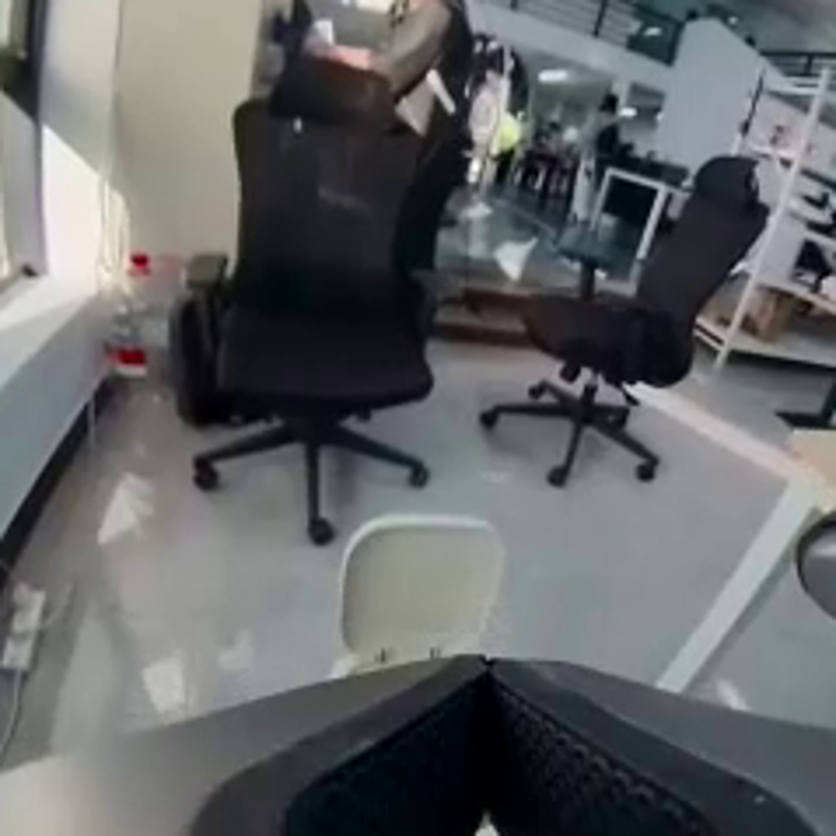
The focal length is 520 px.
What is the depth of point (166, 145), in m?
1.299
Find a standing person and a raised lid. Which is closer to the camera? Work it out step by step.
Standing person: pixel (424, 40), depth ≈ 151.6 cm
Raised lid: pixel (414, 585), depth ≈ 58.8 cm
Comparison: 58.8 < 151.6
Answer: raised lid
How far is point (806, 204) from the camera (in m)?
2.939
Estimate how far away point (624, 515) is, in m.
1.591
